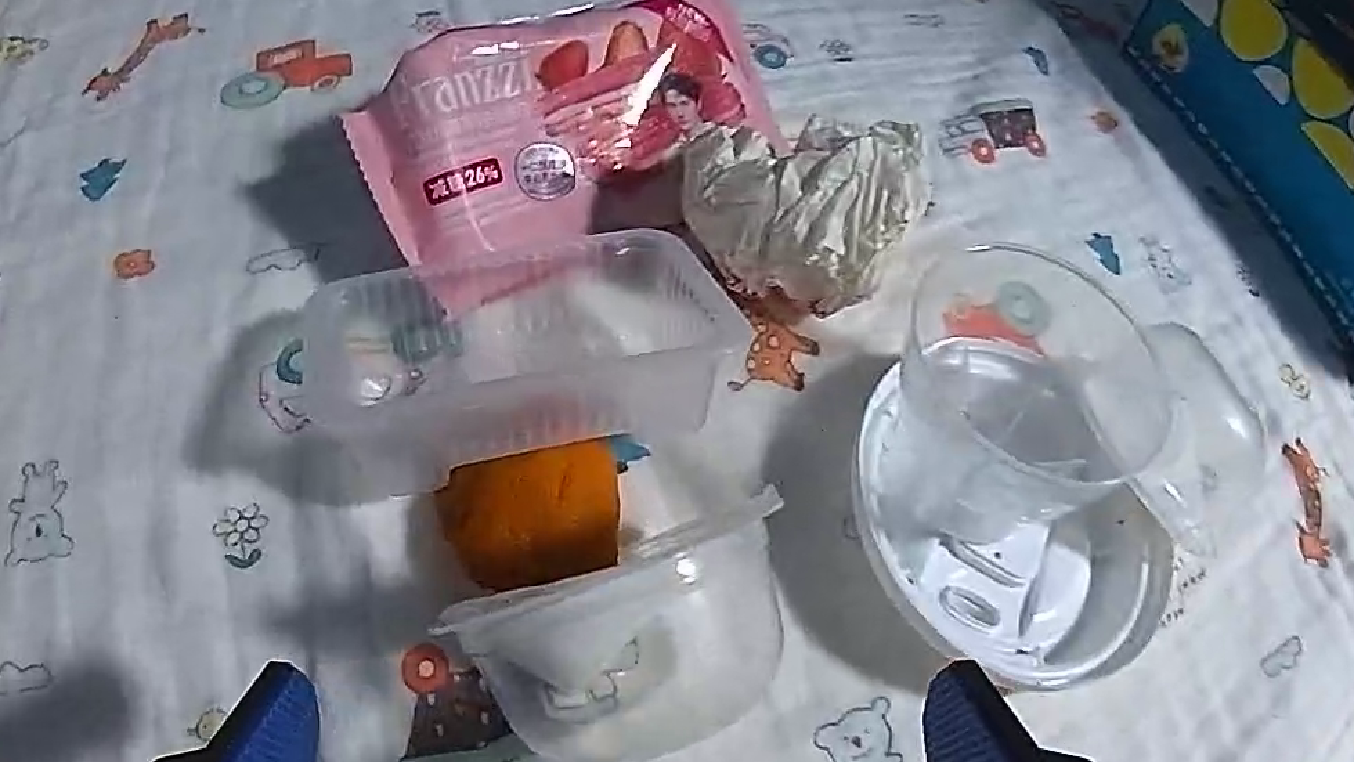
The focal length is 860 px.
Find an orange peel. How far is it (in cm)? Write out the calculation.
Pixel: (535, 520)
Edges: (443, 536), (621, 500)
Span in the image = √((621 − 443)² + (536 − 500)²) = 182 px
Actual span ≈ 3.8 cm
Depth = focal length × actual span ÷ span in the image = 860 × 3.8 ÷ 182 = 18.0 cm
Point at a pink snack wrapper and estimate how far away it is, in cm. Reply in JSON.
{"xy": [563, 126], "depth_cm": 21.8}
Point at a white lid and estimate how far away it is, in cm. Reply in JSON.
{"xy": [1019, 569], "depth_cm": 19.7}
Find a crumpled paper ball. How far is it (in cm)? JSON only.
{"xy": [805, 209], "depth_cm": 18.8}
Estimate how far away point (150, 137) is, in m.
0.232
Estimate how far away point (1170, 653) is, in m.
0.193
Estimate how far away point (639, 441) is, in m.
0.203
